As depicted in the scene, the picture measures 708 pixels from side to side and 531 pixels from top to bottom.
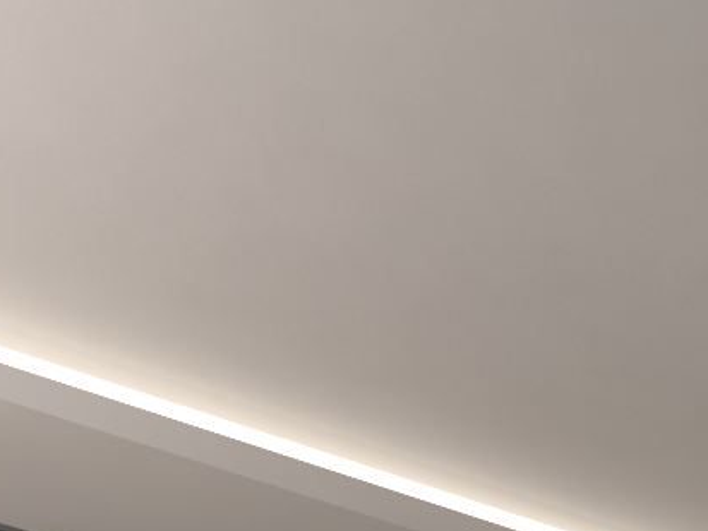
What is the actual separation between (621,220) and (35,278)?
1334 mm

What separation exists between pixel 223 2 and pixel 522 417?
1348 mm

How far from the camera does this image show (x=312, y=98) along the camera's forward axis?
296 centimetres

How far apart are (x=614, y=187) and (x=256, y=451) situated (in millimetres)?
1206

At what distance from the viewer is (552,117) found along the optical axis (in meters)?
2.88

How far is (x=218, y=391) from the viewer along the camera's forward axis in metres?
3.75

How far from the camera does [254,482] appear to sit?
12.1ft

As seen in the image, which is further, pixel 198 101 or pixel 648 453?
pixel 648 453

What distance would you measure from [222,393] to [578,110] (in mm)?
1306

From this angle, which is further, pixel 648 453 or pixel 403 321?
pixel 648 453

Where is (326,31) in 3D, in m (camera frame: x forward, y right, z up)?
(2.82, -0.05, 0.43)

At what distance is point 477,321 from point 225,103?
786mm

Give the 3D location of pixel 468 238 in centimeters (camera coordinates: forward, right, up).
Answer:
(319, 24, 6)

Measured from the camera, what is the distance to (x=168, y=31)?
2.89 metres

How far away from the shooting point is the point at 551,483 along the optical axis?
12.6 ft

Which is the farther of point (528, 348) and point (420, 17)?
point (528, 348)

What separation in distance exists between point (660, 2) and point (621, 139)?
349mm

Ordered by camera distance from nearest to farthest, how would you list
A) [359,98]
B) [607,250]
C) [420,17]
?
[420,17] < [359,98] < [607,250]

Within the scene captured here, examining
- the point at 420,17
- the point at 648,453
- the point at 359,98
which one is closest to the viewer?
the point at 420,17

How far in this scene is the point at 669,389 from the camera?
3.47 meters

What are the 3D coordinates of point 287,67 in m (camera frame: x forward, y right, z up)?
(2.91, -0.12, 0.38)

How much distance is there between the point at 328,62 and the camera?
9.44 ft

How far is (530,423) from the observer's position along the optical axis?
3.65 meters
